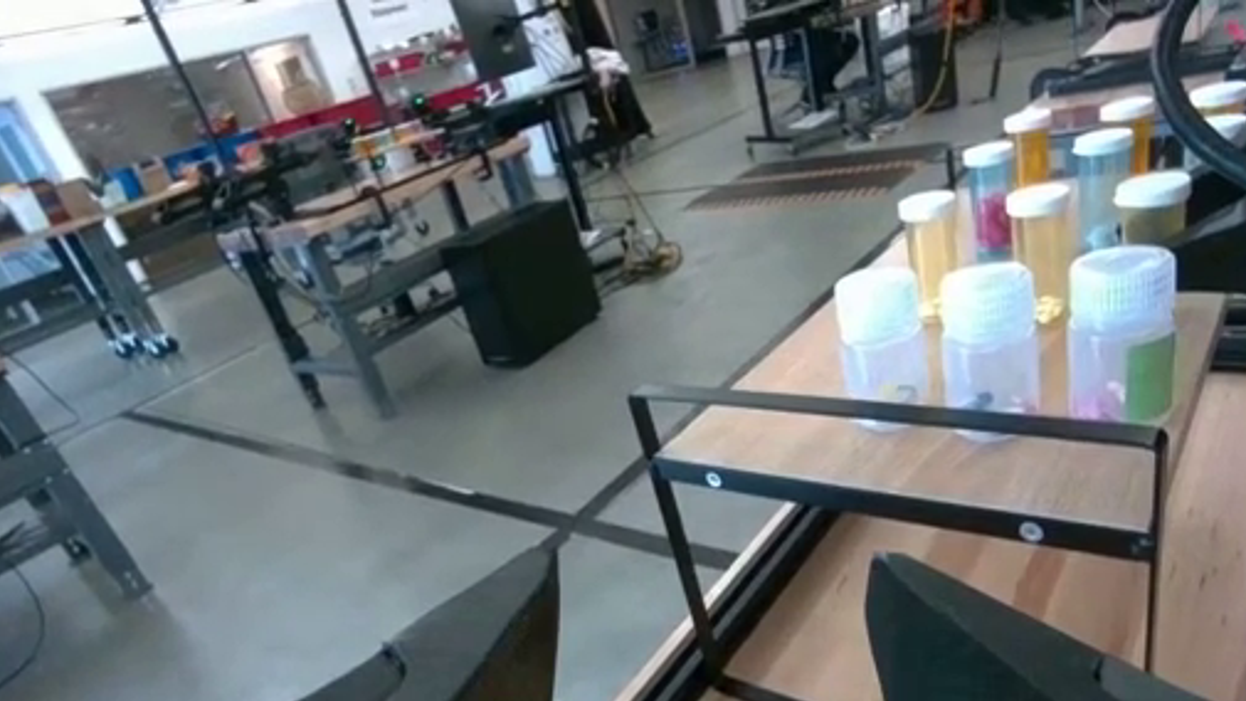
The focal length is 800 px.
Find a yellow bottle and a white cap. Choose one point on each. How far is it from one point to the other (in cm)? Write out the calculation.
Yellow bottle: at (928, 211), depth ≈ 38.0 cm
White cap: at (879, 292), depth ≈ 30.7 cm
Offset across the image ≈ 7.0 cm
Depth offset = 38.0 − 30.7 = 7.3 cm
Total distance = √(offset across the image² + depth offset²) = √(7.0² + 7.3²) = 10.1 cm
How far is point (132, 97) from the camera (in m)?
4.241
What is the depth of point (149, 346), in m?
4.095
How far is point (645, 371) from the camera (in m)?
2.909
